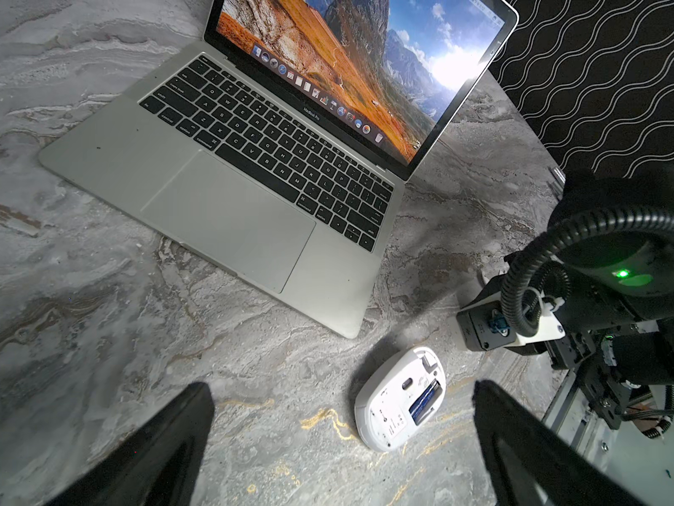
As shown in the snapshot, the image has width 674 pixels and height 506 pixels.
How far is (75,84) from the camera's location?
0.269 metres

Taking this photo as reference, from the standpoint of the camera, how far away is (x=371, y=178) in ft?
1.176

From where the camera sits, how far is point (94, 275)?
22.6 cm

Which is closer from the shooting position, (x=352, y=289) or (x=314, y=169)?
(x=352, y=289)

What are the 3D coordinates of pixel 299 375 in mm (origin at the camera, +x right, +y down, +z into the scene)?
(-33, 101, 257)

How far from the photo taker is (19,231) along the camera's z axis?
21.8cm

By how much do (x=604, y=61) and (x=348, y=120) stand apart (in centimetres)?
56.7

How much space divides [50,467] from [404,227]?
35.4cm

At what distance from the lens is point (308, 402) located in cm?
25.2

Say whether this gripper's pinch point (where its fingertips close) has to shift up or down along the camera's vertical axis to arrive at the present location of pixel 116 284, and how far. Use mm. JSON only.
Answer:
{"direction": "up", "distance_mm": 23}

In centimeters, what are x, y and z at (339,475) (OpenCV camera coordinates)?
(0.2, 17.2, 24.2)

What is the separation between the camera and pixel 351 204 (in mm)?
333

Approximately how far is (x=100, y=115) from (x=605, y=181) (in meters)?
0.411

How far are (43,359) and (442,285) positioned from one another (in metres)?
0.366

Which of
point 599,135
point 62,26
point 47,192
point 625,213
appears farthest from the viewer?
point 599,135

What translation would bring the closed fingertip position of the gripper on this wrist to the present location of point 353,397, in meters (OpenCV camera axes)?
(0.013, 0.079, 0.171)

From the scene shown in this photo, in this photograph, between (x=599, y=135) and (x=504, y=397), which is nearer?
(x=504, y=397)

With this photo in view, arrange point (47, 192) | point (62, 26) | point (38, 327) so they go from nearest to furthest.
1. point (38, 327)
2. point (47, 192)
3. point (62, 26)

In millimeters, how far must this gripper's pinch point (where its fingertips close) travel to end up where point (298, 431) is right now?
175

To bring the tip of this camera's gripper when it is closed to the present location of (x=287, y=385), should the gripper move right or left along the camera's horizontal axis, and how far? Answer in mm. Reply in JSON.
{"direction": "left", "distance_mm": 45}

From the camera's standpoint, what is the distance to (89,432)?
19.8cm

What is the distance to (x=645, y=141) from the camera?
51.0 cm

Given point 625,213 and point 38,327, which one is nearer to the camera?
point 625,213

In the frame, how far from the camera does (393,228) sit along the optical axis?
0.355 metres

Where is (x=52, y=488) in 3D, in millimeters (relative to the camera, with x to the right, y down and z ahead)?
(-173, 135, 185)

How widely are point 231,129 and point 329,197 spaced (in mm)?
126

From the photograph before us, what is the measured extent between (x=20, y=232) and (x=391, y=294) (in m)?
0.321
